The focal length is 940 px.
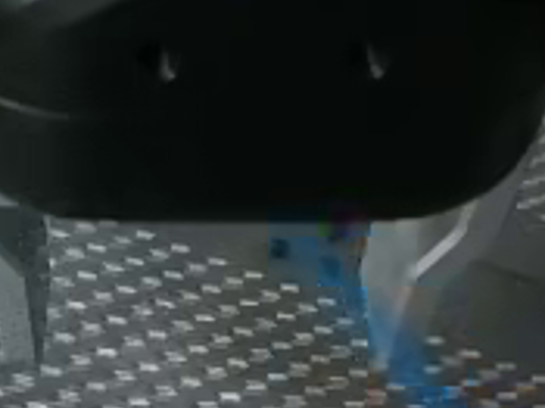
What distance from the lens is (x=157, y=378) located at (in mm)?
407

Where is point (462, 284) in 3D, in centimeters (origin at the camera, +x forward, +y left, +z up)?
(53.7, -10.3, -4.5)

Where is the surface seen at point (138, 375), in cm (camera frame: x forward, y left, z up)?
(40.4, 5.8, -7.4)

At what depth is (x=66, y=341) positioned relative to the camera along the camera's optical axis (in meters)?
0.40

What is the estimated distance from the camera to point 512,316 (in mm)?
534

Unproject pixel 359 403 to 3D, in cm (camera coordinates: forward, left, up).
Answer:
(44.5, -4.1, -9.3)

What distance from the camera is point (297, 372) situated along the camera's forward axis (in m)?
0.44

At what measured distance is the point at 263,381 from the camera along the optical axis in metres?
0.43

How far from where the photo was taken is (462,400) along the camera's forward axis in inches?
18.62

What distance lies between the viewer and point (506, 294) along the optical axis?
54.6cm

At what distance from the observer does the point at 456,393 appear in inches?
18.69

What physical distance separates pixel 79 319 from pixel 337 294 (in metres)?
0.14

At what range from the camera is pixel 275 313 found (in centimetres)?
46.5

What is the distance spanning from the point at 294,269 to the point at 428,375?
0.277ft
